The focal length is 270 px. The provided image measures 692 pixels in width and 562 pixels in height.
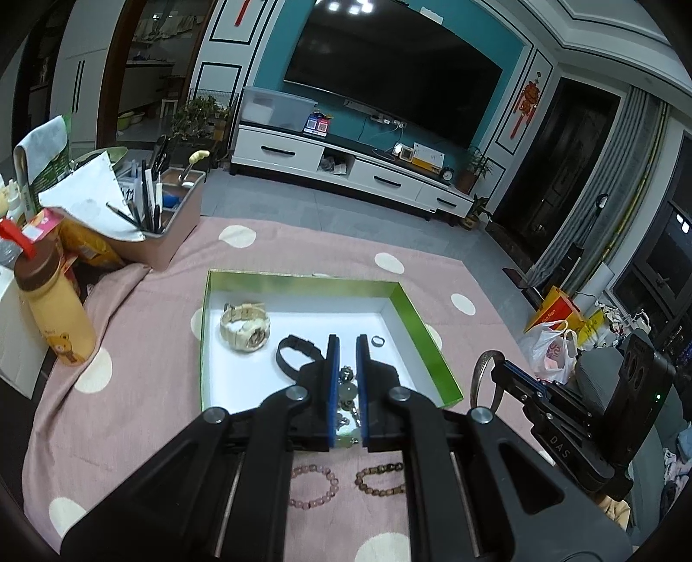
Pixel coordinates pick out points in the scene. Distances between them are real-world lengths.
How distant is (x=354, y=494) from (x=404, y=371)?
0.194m

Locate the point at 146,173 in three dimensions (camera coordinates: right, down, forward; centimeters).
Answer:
(-29.5, -14.9, 29.1)

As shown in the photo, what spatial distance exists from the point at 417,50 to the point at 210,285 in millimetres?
2176

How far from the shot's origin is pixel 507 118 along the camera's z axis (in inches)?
74.97

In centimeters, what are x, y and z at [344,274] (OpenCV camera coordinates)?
(-0.3, 0.0, 49.6)

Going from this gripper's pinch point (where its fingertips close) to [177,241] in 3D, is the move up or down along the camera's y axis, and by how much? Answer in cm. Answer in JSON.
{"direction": "up", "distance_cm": 8.9}

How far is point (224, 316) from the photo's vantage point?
30.1cm

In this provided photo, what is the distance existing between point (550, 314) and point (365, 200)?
5.160ft

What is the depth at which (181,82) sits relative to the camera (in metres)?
2.238

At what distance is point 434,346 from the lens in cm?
32.3

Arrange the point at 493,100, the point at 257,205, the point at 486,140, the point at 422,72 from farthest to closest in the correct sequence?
the point at 486,140, the point at 493,100, the point at 422,72, the point at 257,205

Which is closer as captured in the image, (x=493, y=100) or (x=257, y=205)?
(x=257, y=205)

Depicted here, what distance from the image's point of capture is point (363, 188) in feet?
6.290

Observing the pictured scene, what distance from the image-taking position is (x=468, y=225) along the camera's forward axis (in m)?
2.473

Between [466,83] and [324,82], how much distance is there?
1.194 meters

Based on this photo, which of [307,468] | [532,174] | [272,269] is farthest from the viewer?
[532,174]

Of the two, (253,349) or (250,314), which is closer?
(253,349)

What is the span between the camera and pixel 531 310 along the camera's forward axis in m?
1.712

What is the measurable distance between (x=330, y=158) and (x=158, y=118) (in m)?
2.653

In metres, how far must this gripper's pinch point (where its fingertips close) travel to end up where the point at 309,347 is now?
0.208

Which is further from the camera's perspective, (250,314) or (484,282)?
(484,282)

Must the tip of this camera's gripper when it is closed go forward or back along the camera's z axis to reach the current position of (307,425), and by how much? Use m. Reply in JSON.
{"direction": "back", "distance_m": 0.063}

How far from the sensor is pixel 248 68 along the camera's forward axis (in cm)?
137.4

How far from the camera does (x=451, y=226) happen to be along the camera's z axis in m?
2.386

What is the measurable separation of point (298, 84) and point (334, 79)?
26.7cm

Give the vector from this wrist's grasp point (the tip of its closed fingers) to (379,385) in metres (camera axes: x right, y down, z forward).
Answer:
(0.012, 0.004, -0.044)

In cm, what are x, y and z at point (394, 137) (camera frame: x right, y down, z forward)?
(39.8, -113.2, 196.9)
